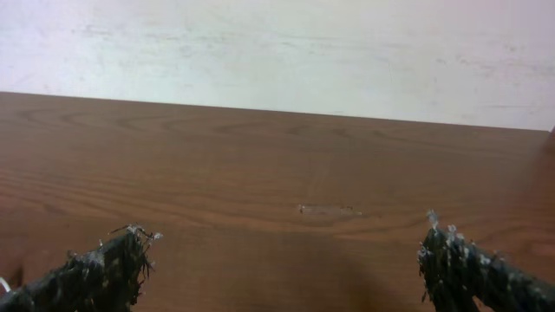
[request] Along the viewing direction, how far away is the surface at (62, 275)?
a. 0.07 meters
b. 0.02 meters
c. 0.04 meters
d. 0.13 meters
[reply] a
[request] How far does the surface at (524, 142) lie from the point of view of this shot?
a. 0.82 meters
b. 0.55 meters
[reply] b
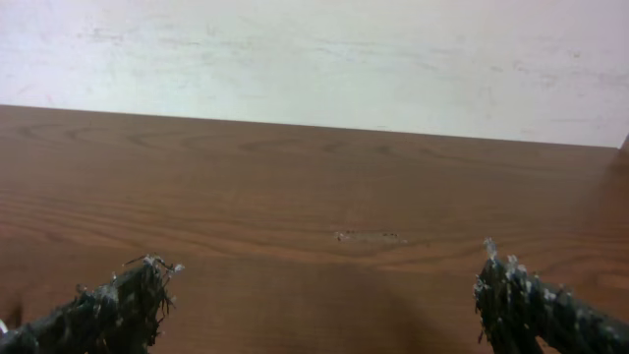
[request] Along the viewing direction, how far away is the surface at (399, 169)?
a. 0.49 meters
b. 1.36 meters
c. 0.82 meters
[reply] a
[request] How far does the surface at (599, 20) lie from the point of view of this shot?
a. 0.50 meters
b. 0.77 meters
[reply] a
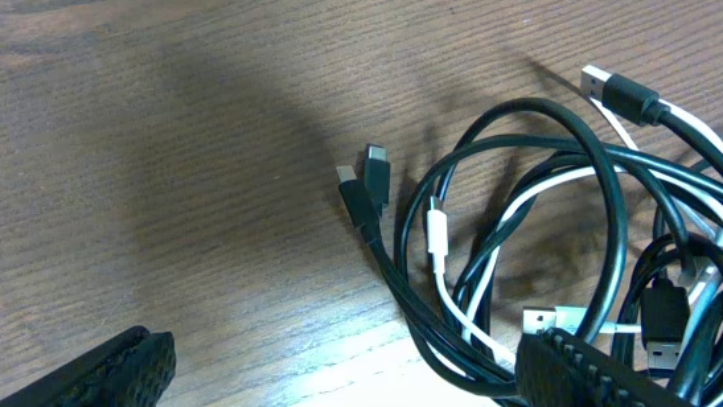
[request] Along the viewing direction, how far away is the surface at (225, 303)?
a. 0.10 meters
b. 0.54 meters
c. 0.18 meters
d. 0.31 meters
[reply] c
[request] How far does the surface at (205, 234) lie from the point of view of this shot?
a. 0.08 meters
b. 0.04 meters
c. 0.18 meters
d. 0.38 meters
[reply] c
